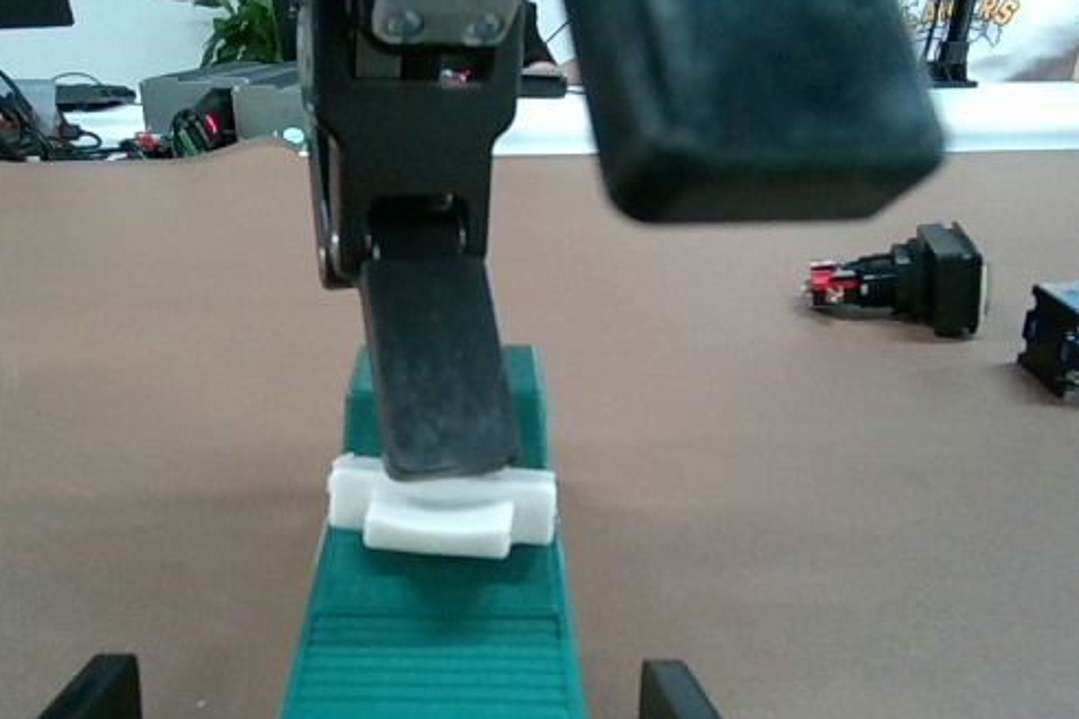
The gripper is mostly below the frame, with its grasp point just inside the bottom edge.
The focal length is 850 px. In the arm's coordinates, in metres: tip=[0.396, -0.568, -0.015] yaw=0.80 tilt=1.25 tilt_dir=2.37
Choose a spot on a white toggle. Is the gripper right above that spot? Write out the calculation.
White toggle: pixel (445, 506)
Where the gripper would land: (395, 707)
Offset right in the image: about 0.011 m
Offset up in the image: about -0.001 m
Image right, in the arm's axes = (cos(yaw), sin(yaw)) = (cos(0.80), sin(0.80)) = (0.697, 0.717)
Image up, in the arm's axes = (-sin(yaw), cos(yaw)) = (-0.717, 0.697)
Move = offset right * image right + offset up * image up = 0.011 * (0.697, 0.717) + (-0.001) * (-0.717, 0.697) = (0.008, 0.007) m
Goal = tip + move = (0.396, -0.568) + (0.008, 0.007) = (0.404, -0.561) m
Length of the move = sqrt(0.008^2 + 0.007^2) = 0.011 m
Lined up (within 0.02 m)? 0.011 < 0.02, so yes
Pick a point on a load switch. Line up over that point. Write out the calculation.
Load switch: pixel (431, 673)
Where the gripper would land: (395, 707)
Offset right in the image: about 0.008 m
Offset up in the image: about -0.028 m, ignoring height (the point only appears above the landing spot because of the viewpoint)
Image right, in the arm's axes = (cos(yaw), sin(yaw)) = (cos(0.80), sin(0.80)) = (0.697, 0.717)
Image up, in the arm's axes = (-sin(yaw), cos(yaw)) = (-0.717, 0.697)
Move = offset right * image right + offset up * image up = 0.008 * (0.697, 0.717) + (-0.028) * (-0.717, 0.697) = (0.026, -0.014) m
Goal = tip + move = (0.396, -0.568) + (0.026, -0.014) = (0.422, -0.582) m
Length of the move = sqrt(0.026^2 + (-0.014)^2) = 0.030 m
Lined up to begin with (within 0.02 m)? 0.030 >= 0.02, so no
